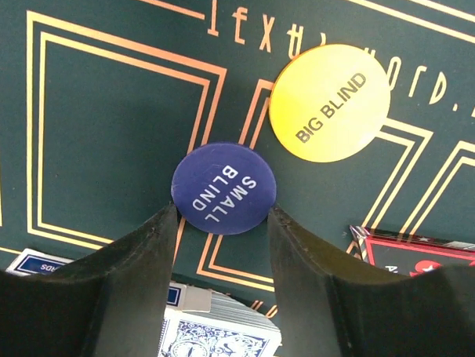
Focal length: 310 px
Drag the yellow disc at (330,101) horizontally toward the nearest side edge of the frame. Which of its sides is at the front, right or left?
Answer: Right.
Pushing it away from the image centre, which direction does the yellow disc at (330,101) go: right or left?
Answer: Right.
